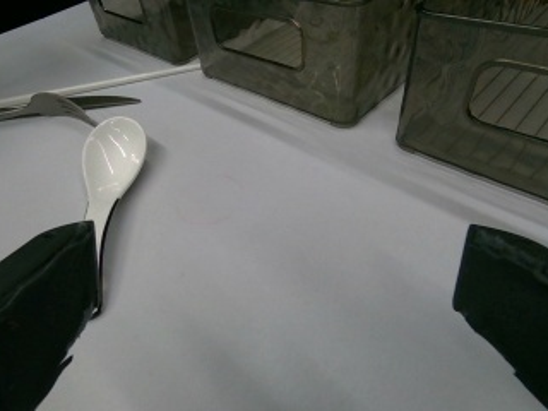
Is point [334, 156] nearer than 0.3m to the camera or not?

yes

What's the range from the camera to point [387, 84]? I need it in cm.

25.3

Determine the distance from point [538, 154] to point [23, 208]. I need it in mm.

280

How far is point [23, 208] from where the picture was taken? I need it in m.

0.220

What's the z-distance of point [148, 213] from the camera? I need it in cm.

20.7

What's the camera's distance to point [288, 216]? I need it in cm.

19.5

